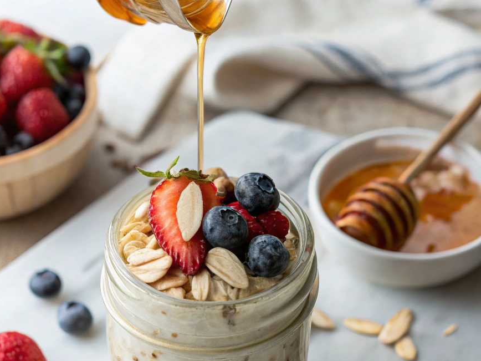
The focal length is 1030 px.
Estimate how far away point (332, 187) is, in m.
0.547
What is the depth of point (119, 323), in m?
0.372
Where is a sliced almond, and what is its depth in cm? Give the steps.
Pixel: (190, 210)
Opposite edges: (187, 241), (193, 181)
Size in pixels = √((193 - 187)² + (241 - 181)²) = 60 px
Real size ≈ 2.1 cm
Distance = focal length · real size / size in pixels = 1030 · 2.1 / 60 = 36.0 cm
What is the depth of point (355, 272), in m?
0.507
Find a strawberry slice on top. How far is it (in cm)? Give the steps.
Pixel: (183, 210)
Opposite edges: (177, 158), (187, 274)
Size in pixels = √((187 - 177)² + (274 - 158)²) = 116 px
Real size ≈ 4.1 cm
Distance = focal length · real size / size in pixels = 1030 · 4.1 / 116 = 36.4 cm
